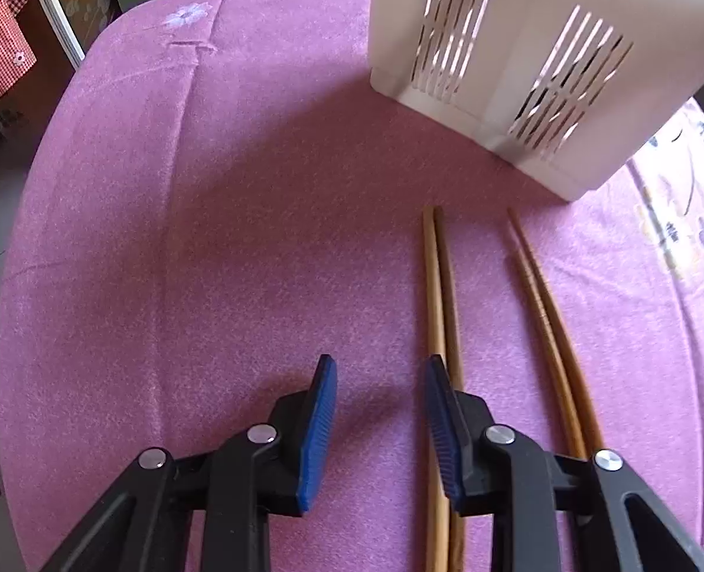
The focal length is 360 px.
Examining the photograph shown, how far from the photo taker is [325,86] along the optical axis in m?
0.18

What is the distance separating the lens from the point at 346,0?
217mm

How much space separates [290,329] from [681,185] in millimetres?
278

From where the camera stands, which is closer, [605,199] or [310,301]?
[310,301]

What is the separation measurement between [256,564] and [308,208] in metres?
0.14

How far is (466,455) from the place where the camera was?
7.4 centimetres

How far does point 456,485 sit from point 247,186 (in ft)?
0.48

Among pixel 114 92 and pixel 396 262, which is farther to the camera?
pixel 114 92

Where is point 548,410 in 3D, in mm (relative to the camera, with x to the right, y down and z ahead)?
(82, 53, 131)

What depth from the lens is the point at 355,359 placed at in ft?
0.45

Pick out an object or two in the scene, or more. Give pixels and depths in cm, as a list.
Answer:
- white slotted utensil holder (548,7): 8.3 cm
- purple floral tablecloth (206,244): 15.0 cm

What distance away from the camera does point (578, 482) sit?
63 mm

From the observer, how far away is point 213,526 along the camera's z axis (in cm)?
5.2

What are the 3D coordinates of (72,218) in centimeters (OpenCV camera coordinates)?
(-15.5, -3.5, 15.4)

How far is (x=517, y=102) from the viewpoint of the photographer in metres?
0.13

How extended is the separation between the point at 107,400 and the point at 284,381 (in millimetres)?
84

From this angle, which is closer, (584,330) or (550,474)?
(550,474)

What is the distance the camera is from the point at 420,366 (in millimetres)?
137
